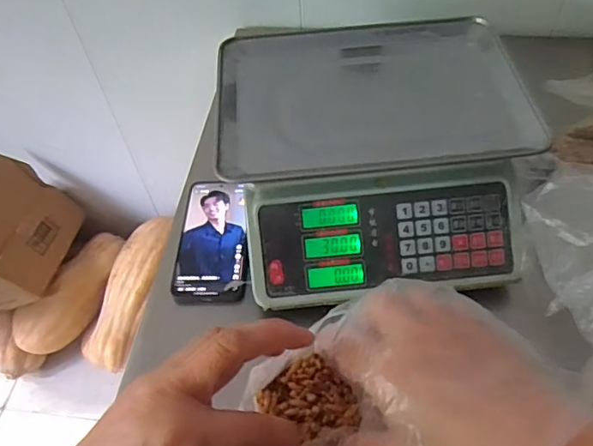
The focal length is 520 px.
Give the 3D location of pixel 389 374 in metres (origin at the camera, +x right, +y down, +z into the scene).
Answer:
(0.043, 0.069, 0.237)

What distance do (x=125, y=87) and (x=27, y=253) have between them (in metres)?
0.433

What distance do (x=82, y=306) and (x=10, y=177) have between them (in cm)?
33.4

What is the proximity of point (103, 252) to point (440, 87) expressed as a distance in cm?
94.8

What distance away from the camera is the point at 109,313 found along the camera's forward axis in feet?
3.883

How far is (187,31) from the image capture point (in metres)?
1.073

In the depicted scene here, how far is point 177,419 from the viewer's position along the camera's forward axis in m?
0.222

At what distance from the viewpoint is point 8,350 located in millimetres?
1255

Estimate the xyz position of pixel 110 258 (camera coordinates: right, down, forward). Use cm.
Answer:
(-44.9, 8.6, 125.8)

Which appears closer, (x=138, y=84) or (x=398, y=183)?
(x=398, y=183)

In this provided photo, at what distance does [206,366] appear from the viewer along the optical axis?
238mm

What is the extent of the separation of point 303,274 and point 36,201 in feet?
3.045

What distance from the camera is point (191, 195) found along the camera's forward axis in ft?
2.104

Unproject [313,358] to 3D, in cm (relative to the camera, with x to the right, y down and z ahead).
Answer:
(1.0, 8.0, 30.8)

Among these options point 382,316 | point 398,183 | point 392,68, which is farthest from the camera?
point 392,68

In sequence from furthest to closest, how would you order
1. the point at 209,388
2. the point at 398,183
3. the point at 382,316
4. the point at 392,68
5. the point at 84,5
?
the point at 84,5 > the point at 392,68 > the point at 398,183 > the point at 382,316 > the point at 209,388

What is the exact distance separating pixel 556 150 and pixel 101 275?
1023 millimetres

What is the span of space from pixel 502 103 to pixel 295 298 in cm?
29.7

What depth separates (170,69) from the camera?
1.089m

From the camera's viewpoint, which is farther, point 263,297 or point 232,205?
point 232,205

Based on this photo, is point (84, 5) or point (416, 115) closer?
point (416, 115)

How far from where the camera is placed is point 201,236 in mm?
605

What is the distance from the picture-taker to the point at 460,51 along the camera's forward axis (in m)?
0.601
